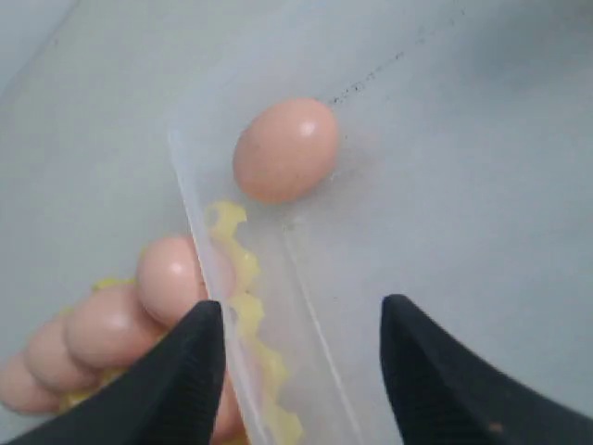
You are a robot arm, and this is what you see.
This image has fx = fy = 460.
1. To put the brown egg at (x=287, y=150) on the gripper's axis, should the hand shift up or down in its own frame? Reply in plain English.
To aim directly at the brown egg at (x=287, y=150), the end effector must shift, in its own frame, up.
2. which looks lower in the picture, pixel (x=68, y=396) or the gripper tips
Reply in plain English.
In the picture, pixel (x=68, y=396) appears lower than the gripper tips.
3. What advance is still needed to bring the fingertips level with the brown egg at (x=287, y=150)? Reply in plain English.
Only counting the approach direction, the brown egg at (x=287, y=150) is forward of the fingertip plane by 9.0 cm.
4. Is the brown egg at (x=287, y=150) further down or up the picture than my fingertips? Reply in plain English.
The brown egg at (x=287, y=150) is further up in the picture.
